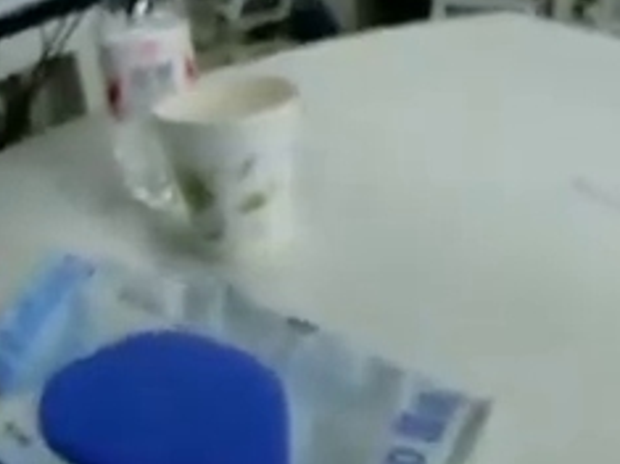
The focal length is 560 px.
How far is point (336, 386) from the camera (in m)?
0.20
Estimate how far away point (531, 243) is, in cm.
29.2
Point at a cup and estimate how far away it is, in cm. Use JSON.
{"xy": [230, 127], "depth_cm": 23.0}
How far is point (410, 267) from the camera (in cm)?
27.7
